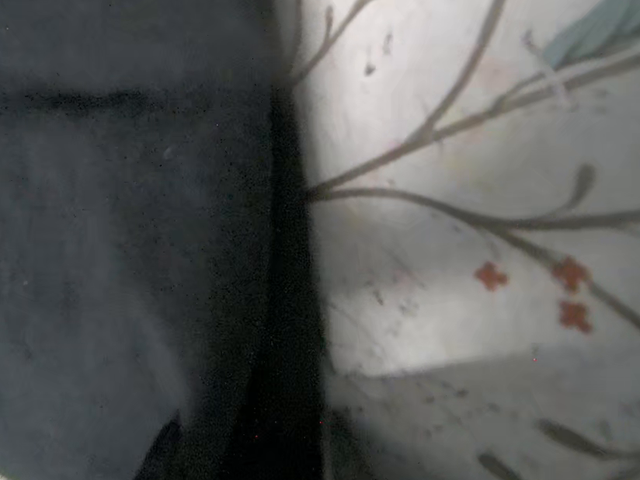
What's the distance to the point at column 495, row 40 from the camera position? 7.1 centimetres.
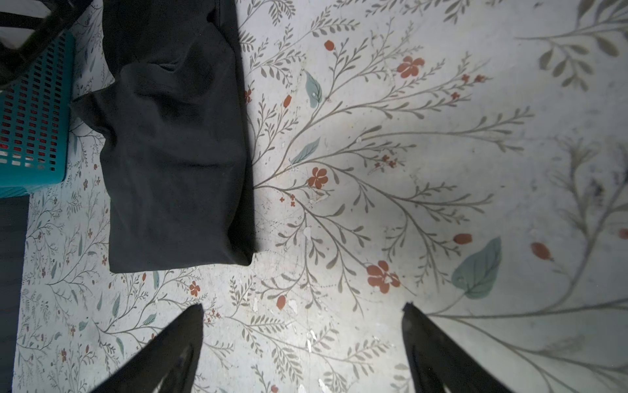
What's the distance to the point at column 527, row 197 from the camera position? 11.0 centimetres.
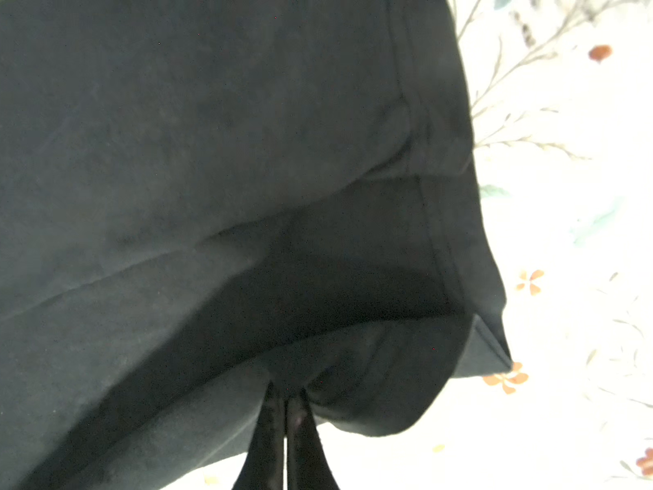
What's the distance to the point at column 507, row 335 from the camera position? 14.8 centimetres.
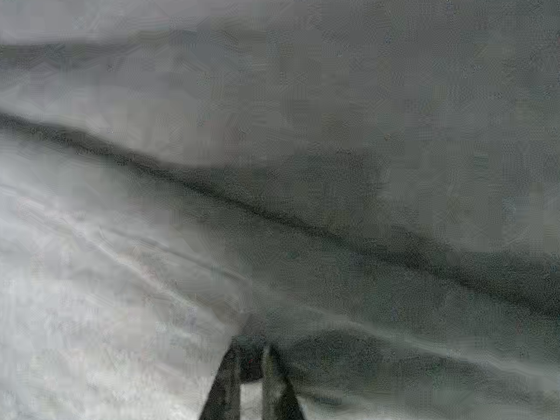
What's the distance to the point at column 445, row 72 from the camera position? 7.1 centimetres.
